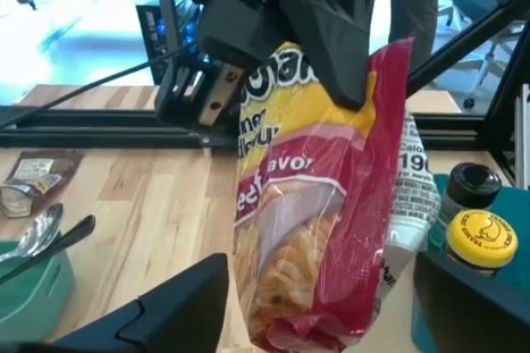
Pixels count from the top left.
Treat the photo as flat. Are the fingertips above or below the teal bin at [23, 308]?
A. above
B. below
A
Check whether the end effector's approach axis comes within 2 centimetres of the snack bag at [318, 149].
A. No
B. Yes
A
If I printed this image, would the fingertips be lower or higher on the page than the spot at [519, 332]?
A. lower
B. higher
B
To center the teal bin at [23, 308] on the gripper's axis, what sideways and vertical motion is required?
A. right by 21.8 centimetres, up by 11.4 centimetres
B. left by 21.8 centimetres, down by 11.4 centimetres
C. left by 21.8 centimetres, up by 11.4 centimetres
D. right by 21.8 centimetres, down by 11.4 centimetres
B
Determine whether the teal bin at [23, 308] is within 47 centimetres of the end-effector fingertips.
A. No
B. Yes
B
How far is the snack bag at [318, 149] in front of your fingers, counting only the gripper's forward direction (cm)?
1.3 centimetres.
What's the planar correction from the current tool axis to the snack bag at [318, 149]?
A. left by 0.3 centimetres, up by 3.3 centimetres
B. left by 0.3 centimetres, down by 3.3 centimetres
A
